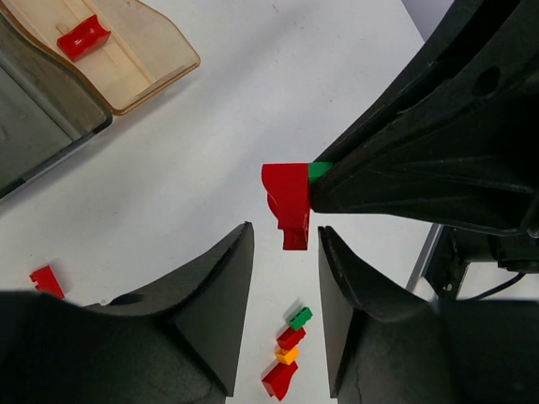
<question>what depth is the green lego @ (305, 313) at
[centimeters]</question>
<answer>The depth of the green lego @ (305, 313) is 35.7 centimeters.</answer>
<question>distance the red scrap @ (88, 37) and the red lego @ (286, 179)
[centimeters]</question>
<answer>As the crow flies, the red scrap @ (88, 37) to the red lego @ (286, 179) is 22.5 centimeters.</answer>
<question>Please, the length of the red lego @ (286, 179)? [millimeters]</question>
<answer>Measured along its longest side, the red lego @ (286, 179) is about 34 millimeters.</answer>
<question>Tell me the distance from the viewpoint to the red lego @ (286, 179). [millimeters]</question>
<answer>The estimated depth of the red lego @ (286, 179) from the camera is 144 millimeters.</answer>
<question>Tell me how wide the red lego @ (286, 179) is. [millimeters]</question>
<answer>The red lego @ (286, 179) measures 15 millimeters across.</answer>
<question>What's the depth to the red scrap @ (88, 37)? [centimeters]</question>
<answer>Along the camera's viewing axis, the red scrap @ (88, 37) is 27.0 centimeters out.</answer>
